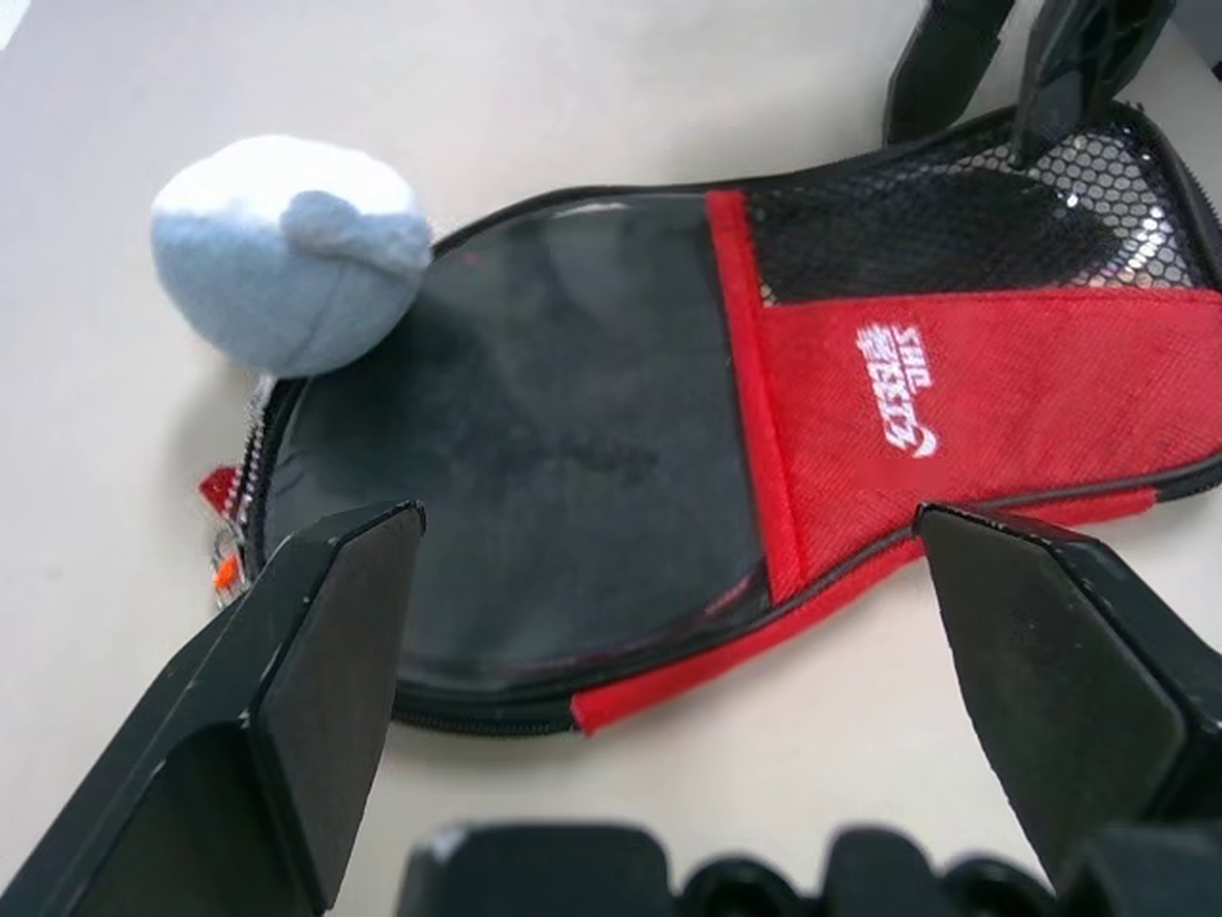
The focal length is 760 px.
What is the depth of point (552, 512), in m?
0.192
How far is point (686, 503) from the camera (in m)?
0.186
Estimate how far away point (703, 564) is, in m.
0.177
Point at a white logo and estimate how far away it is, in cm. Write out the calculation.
Position in the image: (898, 388)
Endpoints: (875, 397), (928, 380)
Span in pixels = sqrt((928 - 875)^2 + (397 - 380)^2) = 56 px
Actual span ≈ 1.4 cm
Depth = focal length * actual span / span in pixels = 760 * 1.4 / 56 = 19.0 cm
